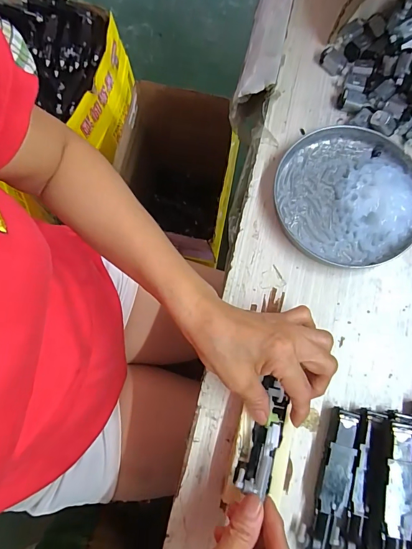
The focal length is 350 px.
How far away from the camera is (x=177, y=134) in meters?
0.83

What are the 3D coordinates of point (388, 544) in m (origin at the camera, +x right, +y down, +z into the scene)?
(0.137, 0.203, 0.256)

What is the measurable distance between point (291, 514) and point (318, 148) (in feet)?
1.14

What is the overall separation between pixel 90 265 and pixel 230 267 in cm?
16.3

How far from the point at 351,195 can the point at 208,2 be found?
49.61 inches

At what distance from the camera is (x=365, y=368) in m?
0.32

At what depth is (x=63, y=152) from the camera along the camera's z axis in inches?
11.70

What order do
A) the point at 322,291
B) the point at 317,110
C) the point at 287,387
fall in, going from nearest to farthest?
the point at 287,387 < the point at 322,291 < the point at 317,110

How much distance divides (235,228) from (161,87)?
0.50 metres

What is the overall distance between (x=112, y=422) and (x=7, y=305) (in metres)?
0.25

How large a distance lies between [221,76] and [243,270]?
110.4cm

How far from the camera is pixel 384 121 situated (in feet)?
1.15

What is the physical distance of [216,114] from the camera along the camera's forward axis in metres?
0.74

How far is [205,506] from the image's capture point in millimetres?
293

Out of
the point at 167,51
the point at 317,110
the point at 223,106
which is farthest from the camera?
the point at 167,51

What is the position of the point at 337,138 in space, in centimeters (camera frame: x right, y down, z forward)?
(13.7, -14.1, 36.9)

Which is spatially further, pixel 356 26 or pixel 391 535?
pixel 356 26

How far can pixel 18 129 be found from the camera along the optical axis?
0.766 ft

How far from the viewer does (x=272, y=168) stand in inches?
14.48

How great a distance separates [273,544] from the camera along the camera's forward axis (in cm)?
22.6

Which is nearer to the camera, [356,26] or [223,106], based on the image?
[356,26]

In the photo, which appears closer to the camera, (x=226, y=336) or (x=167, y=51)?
(x=226, y=336)

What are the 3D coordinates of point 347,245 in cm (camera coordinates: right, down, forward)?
(13.9, -2.8, 34.4)
